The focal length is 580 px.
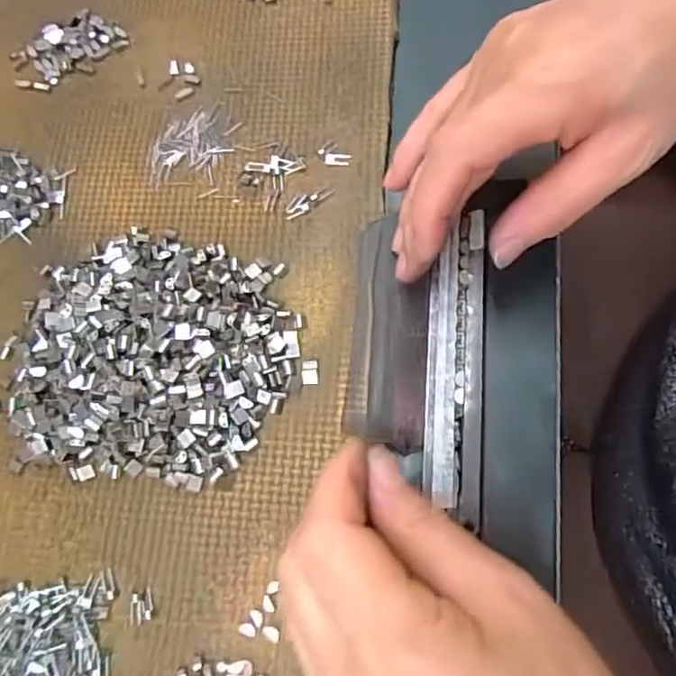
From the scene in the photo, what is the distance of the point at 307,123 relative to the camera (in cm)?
29.7

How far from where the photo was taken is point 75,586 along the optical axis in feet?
0.797

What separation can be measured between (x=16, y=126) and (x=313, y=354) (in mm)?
210

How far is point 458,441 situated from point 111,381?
149 millimetres

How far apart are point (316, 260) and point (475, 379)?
9.7 centimetres

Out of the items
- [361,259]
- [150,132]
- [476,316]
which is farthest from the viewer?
[150,132]

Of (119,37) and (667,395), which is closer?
(667,395)

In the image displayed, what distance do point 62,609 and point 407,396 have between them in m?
0.168

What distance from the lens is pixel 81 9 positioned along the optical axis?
334mm

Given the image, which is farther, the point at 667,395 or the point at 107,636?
the point at 667,395

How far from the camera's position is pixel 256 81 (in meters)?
0.310

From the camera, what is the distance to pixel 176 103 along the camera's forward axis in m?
0.312

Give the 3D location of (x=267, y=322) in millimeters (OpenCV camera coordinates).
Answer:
(-32, -7, 264)

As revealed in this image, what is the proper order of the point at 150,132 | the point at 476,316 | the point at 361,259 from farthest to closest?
the point at 150,132 → the point at 361,259 → the point at 476,316

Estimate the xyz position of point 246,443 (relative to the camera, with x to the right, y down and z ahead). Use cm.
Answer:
(-3.9, 4.5, 24.8)

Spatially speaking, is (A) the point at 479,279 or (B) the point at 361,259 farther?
(B) the point at 361,259

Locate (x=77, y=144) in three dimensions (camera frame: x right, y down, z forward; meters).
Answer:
(-0.140, -0.104, 0.312)

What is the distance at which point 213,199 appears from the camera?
292 millimetres

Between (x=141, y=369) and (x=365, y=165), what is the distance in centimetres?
14.3

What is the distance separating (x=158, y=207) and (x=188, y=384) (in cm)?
10.1

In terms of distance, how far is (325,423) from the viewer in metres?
0.250

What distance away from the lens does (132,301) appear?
265 mm

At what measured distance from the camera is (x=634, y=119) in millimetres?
194
